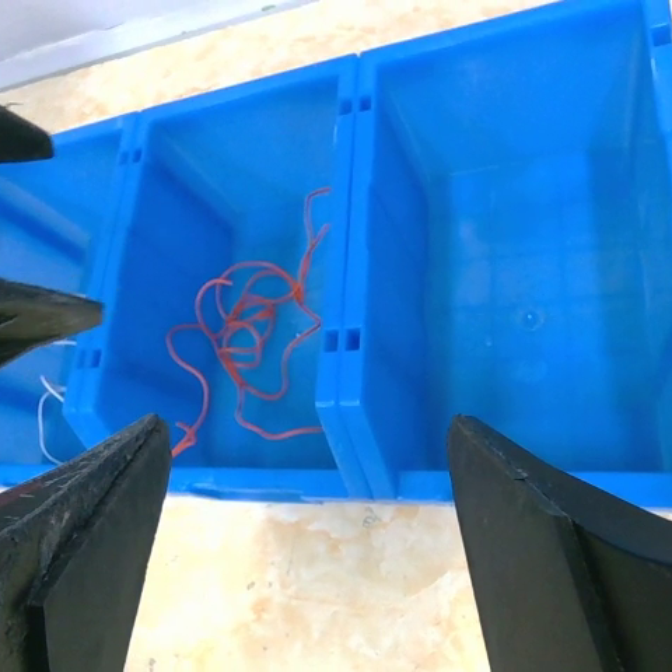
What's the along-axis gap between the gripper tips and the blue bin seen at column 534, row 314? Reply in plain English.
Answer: The along-axis distance from the fingertips to the blue bin seen at column 534, row 314 works out to 16.5 centimeters.
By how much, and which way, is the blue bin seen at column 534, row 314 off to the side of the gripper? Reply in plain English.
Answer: Laterally, the blue bin seen at column 534, row 314 lies away from the gripper tips by 12.9 centimeters to the right.
